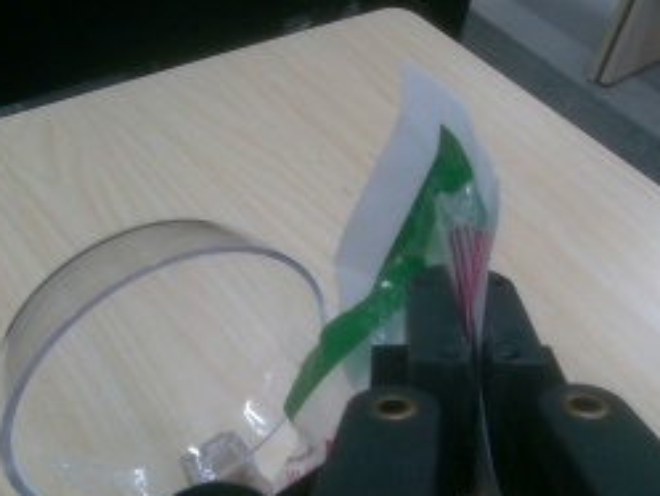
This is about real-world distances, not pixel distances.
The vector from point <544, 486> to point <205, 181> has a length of thirty-six centimetres.
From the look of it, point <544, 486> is six centimetres from the camera.
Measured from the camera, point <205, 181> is forty centimetres away.
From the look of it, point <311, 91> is forty-seven centimetres from the camera.
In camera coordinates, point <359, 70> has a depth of forty-nine centimetres.
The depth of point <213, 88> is forty-six centimetres.
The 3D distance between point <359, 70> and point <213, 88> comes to twelve centimetres.
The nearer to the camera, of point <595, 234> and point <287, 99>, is point <595, 234>.
